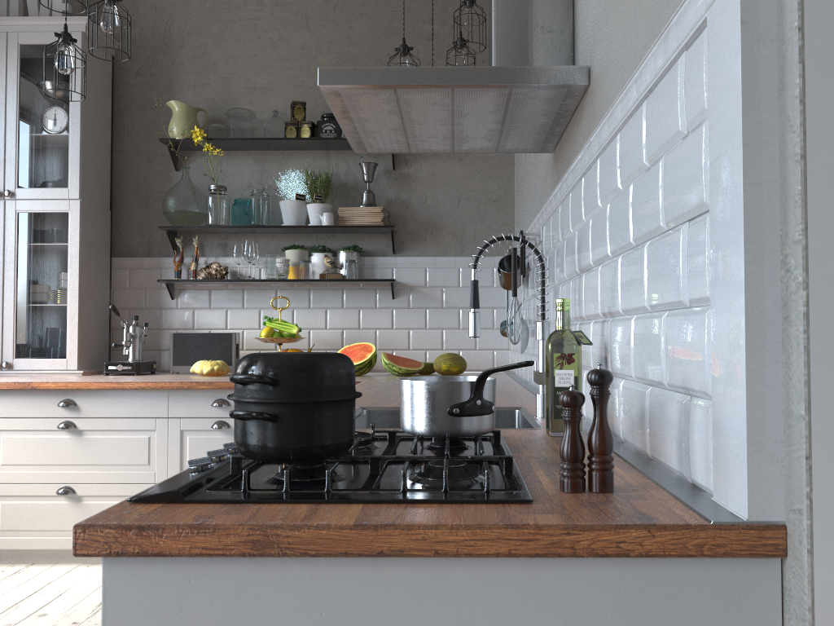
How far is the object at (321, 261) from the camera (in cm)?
413.5
